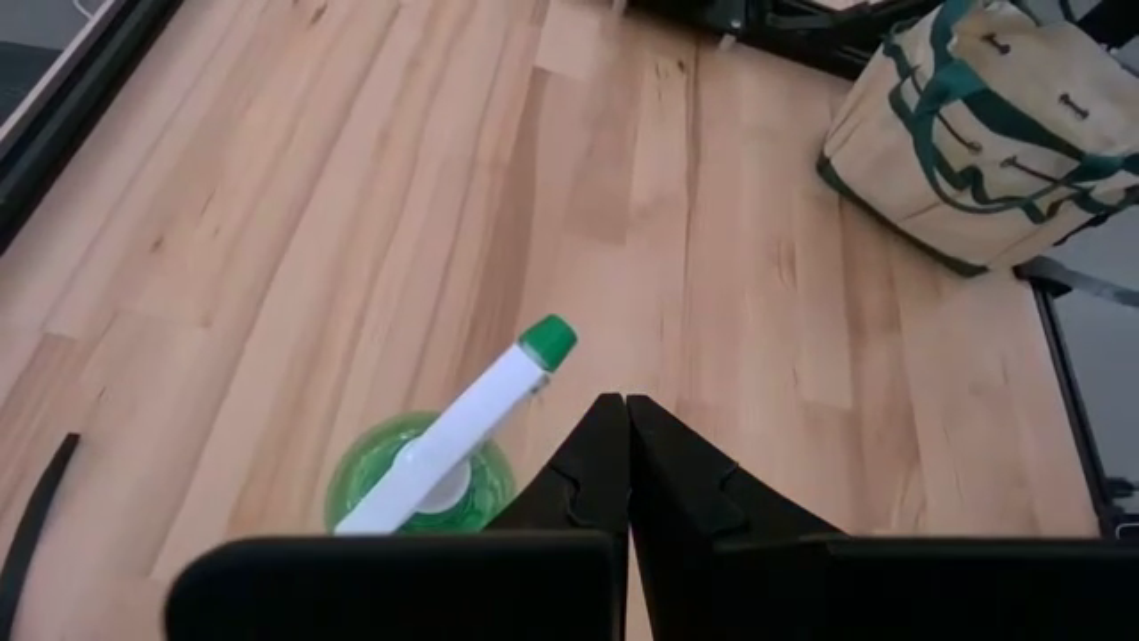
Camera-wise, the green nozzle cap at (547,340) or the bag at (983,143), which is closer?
Pretty sure it's the green nozzle cap.
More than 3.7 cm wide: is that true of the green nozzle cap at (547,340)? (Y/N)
N
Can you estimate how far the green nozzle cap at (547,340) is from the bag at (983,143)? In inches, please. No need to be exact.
Around 14 in, point to point.
